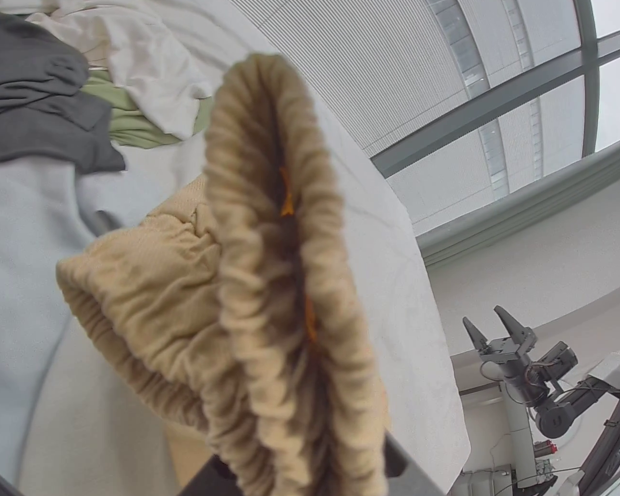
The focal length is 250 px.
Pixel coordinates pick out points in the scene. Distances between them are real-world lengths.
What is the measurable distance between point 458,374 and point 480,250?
4.054 ft

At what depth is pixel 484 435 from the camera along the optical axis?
1697mm

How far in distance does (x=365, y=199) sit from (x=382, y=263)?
0.244 metres

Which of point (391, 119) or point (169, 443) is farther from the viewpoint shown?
point (391, 119)

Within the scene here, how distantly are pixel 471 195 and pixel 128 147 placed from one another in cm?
197.6

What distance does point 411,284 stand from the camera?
85.4cm

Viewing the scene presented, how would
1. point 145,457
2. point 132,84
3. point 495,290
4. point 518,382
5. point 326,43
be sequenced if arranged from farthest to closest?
1. point 495,290
2. point 326,43
3. point 518,382
4. point 132,84
5. point 145,457

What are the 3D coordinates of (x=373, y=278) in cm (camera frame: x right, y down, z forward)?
(14.2, 6.8, 54.3)

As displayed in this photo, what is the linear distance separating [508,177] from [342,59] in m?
1.380

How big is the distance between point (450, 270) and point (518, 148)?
3.589 ft

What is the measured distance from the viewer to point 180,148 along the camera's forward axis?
0.248 metres

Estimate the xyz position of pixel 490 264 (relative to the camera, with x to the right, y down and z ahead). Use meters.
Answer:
(1.455, 0.126, 1.743)

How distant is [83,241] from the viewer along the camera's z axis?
0.127 meters

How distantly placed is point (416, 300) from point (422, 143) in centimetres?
94.9

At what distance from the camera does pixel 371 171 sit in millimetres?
1175

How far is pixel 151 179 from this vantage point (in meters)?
0.201

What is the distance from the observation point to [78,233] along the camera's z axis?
4.85 inches

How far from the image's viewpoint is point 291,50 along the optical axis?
3.063 feet

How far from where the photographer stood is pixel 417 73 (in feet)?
3.423

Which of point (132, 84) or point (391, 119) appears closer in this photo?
point (132, 84)

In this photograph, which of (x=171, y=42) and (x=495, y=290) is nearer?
(x=171, y=42)

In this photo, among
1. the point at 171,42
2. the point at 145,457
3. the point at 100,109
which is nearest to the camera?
the point at 145,457

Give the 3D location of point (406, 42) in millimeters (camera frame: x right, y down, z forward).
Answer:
(452, -959, 921)
